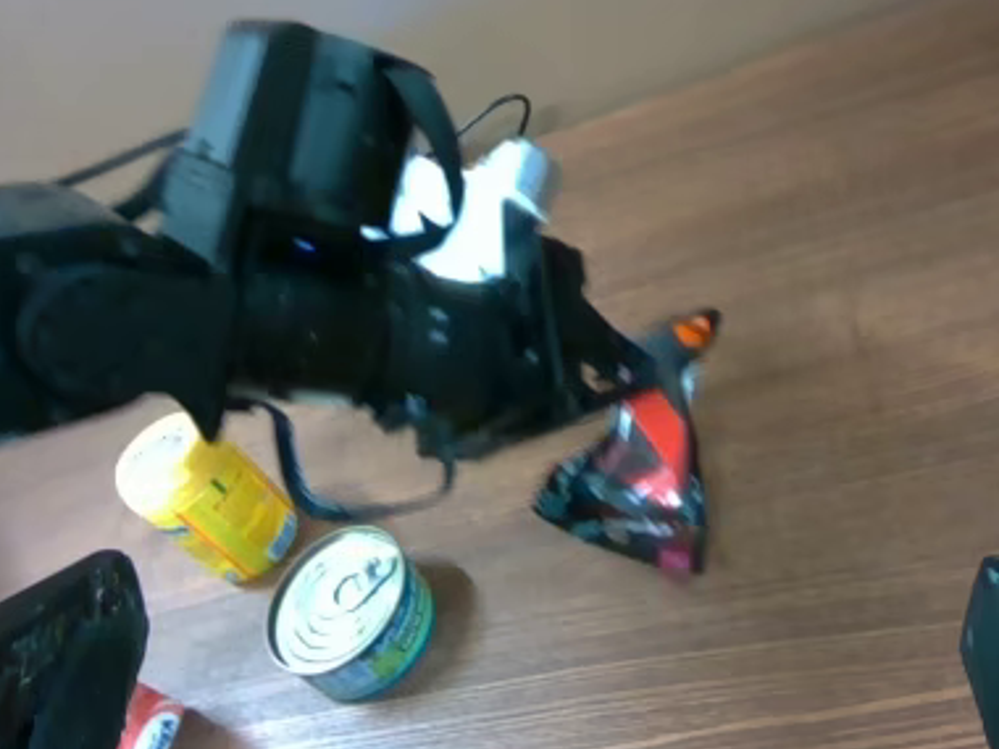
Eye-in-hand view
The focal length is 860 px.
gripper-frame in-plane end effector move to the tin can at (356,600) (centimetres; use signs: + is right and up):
[-9.5, -23.2]
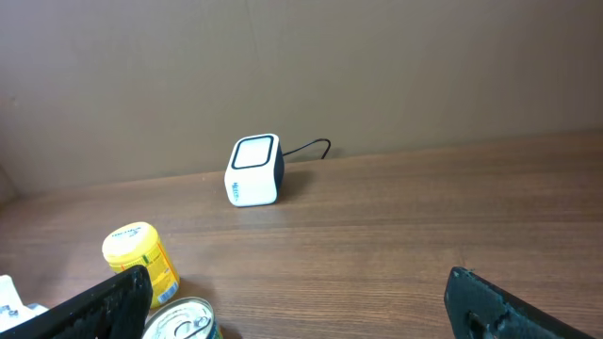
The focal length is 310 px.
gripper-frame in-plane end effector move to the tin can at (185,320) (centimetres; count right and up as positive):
[-11.1, -18.5]
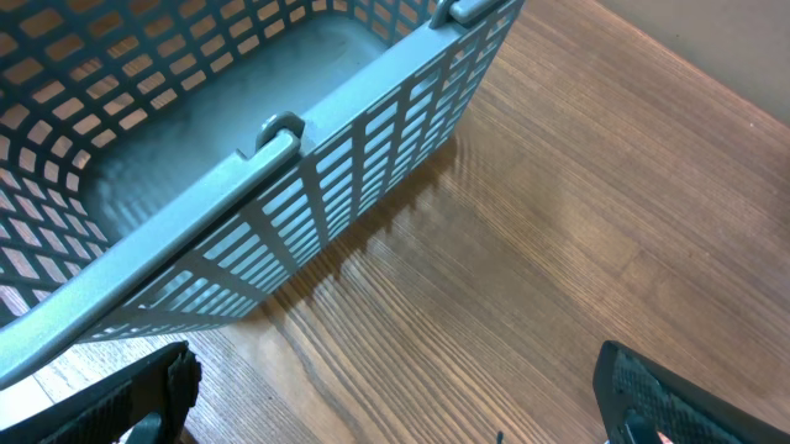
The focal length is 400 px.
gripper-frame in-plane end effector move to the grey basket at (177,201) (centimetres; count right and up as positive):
[-7.5, +1.8]
